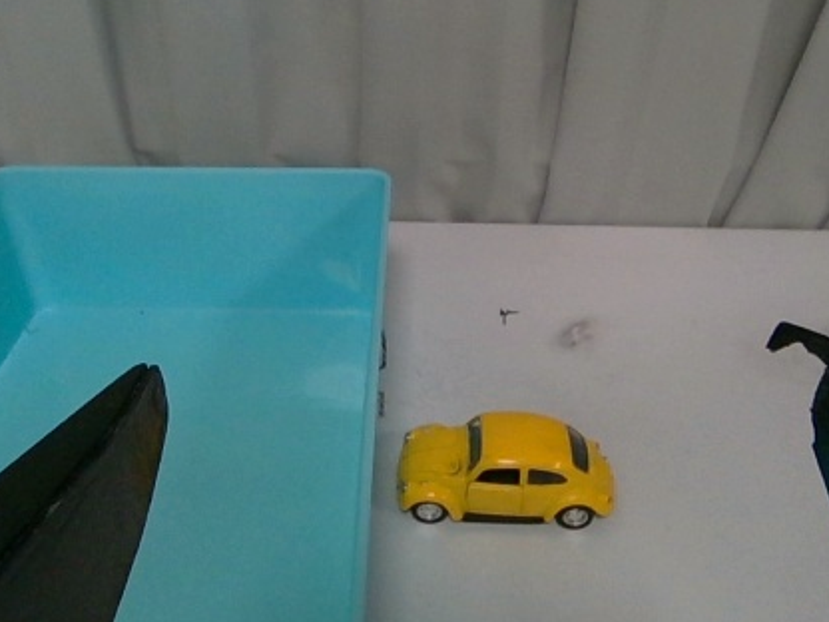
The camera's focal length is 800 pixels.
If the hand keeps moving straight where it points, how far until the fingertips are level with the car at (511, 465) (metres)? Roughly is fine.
Estimated 0.18 metres.
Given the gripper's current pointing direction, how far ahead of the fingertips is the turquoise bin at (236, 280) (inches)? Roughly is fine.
13 inches from the fingertips.
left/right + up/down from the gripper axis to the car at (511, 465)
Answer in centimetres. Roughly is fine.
In the gripper's frame, pointing the fingers straight at the car at (511, 465) calls for a shift of 4 centimetres to the right and 22 centimetres down.
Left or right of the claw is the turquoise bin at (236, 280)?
Left, judging by the image.
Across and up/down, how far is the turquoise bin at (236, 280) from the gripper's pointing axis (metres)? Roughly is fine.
The gripper should go 0.11 metres to the left and 0.23 metres down.
